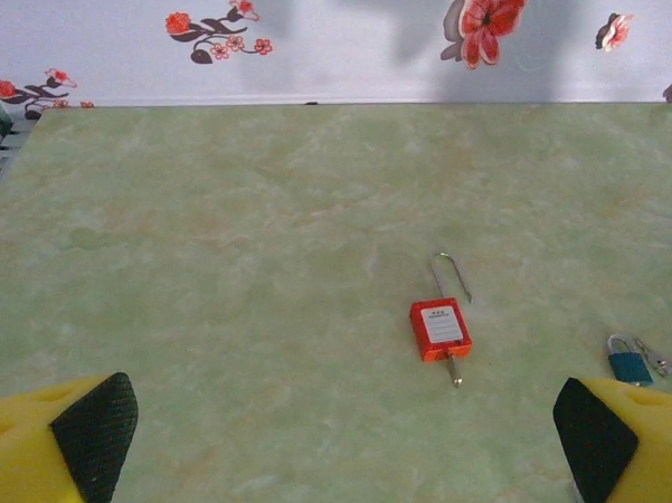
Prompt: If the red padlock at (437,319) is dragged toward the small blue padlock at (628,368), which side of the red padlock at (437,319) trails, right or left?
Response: Left

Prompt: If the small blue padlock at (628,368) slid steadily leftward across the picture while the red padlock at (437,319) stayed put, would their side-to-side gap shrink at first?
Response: Yes

